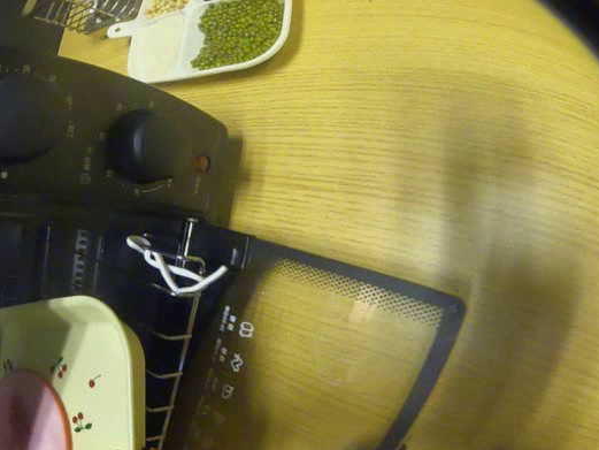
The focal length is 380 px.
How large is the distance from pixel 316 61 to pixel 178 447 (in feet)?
0.94

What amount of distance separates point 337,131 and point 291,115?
0.03 metres

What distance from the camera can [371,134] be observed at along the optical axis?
19.4 centimetres

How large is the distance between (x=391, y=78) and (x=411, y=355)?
0.16 m

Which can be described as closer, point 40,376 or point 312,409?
point 40,376

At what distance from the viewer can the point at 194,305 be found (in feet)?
0.54

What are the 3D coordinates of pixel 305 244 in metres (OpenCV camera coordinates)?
(0.003, 0.012, 0.201)

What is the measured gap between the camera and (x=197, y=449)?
183 millimetres

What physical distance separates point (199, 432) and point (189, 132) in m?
0.19

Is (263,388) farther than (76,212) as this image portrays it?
Yes

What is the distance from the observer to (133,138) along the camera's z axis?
0.14m

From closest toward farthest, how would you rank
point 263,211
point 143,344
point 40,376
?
point 40,376
point 143,344
point 263,211

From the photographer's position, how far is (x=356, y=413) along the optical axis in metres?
0.16

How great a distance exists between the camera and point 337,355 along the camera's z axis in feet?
0.55

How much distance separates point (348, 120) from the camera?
0.656 ft

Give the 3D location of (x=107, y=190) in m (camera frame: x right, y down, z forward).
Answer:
(-0.079, -0.019, 0.142)

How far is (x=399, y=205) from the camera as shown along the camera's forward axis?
0.18 meters
